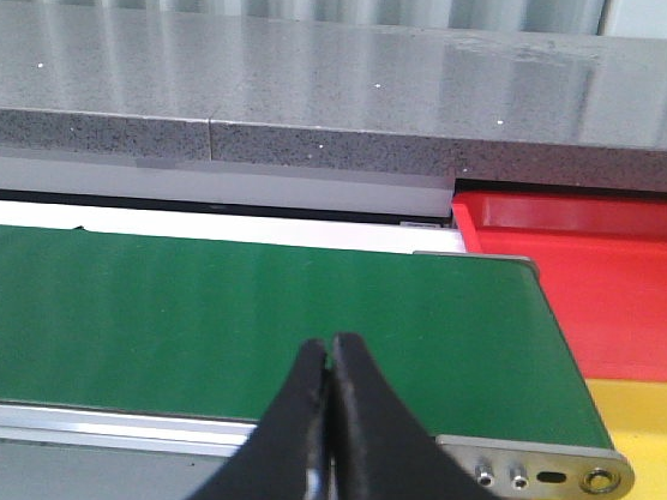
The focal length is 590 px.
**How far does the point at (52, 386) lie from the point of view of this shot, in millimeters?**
Approx. 265 millimeters.

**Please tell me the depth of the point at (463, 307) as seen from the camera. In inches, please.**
Approx. 13.0 inches.

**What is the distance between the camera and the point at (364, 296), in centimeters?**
Approx. 33.3 centimeters.

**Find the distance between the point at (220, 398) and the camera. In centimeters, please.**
Approx. 26.2 centimeters.

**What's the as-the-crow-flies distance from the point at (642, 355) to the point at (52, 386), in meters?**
Approx. 0.359 meters.

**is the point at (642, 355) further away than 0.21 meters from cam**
Yep.

